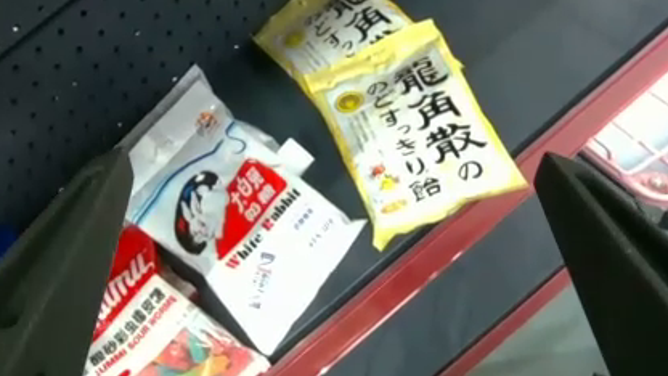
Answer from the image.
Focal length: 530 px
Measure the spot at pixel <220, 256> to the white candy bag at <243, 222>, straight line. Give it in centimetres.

Approx. 3.5 cm

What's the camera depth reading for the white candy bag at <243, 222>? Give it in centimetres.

Approx. 44.9 cm

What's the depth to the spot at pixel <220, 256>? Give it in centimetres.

Approx. 43.9 cm

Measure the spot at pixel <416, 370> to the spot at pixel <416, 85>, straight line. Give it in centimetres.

Approx. 48.0 cm

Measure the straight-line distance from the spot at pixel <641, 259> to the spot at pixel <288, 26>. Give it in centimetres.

Approx. 51.2 cm

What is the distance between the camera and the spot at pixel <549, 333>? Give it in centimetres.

Approx. 86.8 cm

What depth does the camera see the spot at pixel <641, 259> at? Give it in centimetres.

Approx. 9.3 cm

